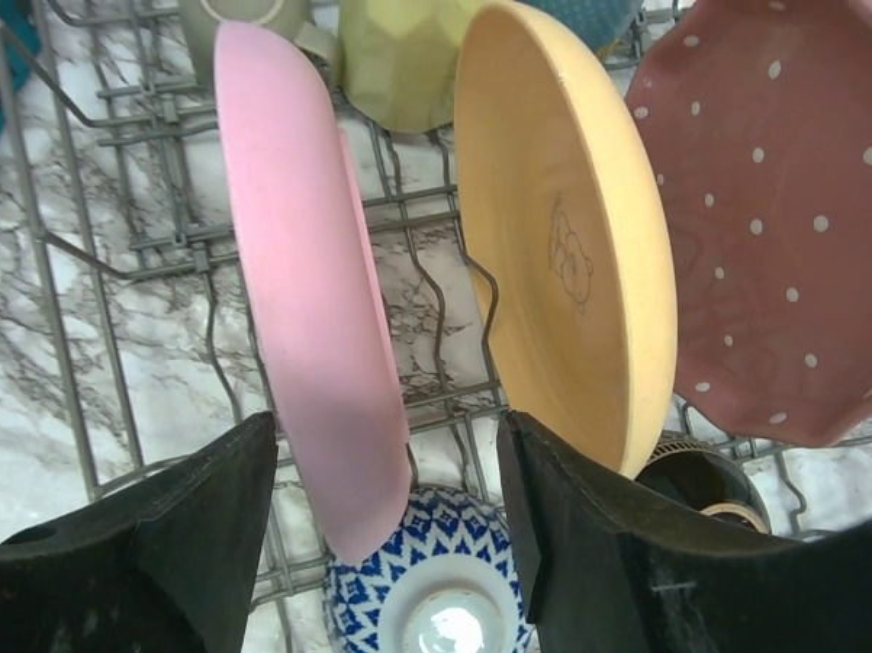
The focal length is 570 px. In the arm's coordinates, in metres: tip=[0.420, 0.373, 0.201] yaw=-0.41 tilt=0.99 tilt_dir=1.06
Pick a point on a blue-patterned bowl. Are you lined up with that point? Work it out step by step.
Blue-patterned bowl: pixel (425, 620)
Spot straight below the gripper: (389, 427)
Gap right in the picture ≈ 0.027 m
Gap up in the picture ≈ -0.091 m
Picture right, in the arm's axes = (cos(yaw), sin(yaw)) = (cos(-0.41), sin(-0.41)) = (0.917, -0.399)
Picture up, in the arm's axes = (-sin(yaw), cos(yaw)) = (0.399, 0.917)
Move = gap right × picture right + gap up × picture up = 0.027 × (0.917, -0.399) + (-0.091) × (0.399, 0.917) = (-0.012, -0.094) m
Target = tip + move = (0.420, 0.373) + (-0.012, -0.094) = (0.408, 0.279) m
Distance to move = √((-0.012)² + (-0.094)²) = 0.095 m
Lined up (within 0.02 m)? 0.095 ≥ 0.02, so no
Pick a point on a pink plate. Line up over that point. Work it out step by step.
Pink plate: pixel (750, 100)
Spot straight below the gripper: (389, 427)
Gap right in the picture ≈ 0.161 m
Gap up in the picture ≈ 0.133 m
Picture right, in the arm's axes = (cos(yaw), sin(yaw)) = (cos(-0.41), sin(-0.41)) = (0.917, -0.399)
Picture up, in the arm's axes = (-sin(yaw), cos(yaw)) = (0.399, 0.917)
Move = gap right × picture right + gap up × picture up = 0.161 × (0.917, -0.399) + 0.133 × (0.399, 0.917) = (0.201, 0.058) m
Target = tip + move = (0.420, 0.373) + (0.201, 0.058) = (0.621, 0.431) m
Distance to move = √(0.201² + 0.058²) = 0.209 m
Lined up before moving (within 0.02 m)? 0.209 ≥ 0.02, so no
